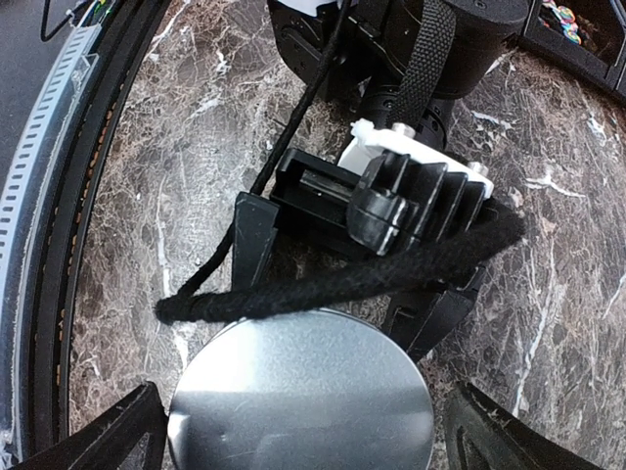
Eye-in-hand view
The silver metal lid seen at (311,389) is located 0.007 metres from the end effector's fingertips.
